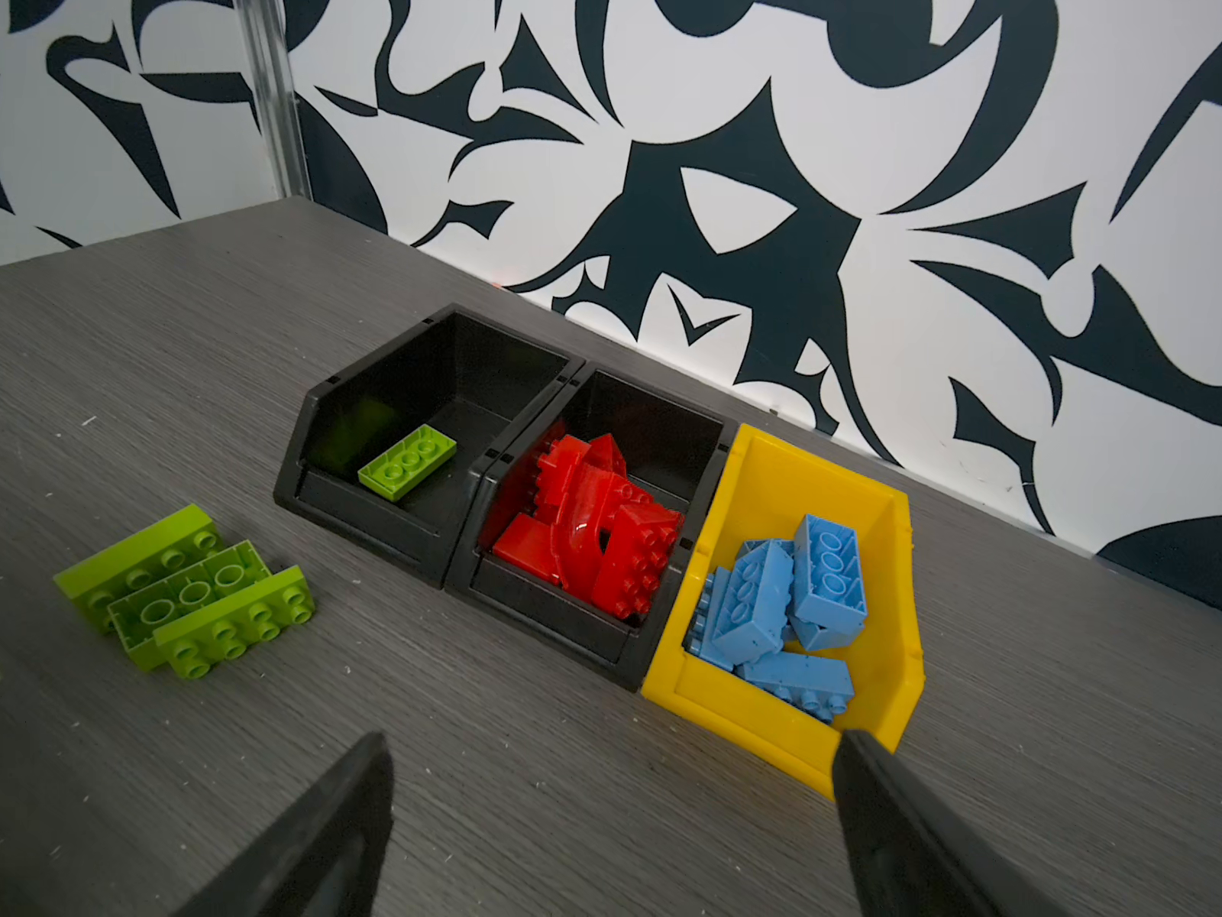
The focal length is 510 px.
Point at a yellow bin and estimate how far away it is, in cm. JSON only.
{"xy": [758, 730], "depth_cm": 25.3}
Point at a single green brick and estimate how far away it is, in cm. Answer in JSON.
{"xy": [405, 459], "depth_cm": 36.9}
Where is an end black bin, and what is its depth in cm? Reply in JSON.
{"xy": [298, 469], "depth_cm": 30.8}
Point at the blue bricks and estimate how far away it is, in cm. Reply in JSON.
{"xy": [782, 604], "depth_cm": 27.4}
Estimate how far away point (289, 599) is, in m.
0.276
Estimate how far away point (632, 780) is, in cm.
26.4
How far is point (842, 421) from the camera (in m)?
0.533
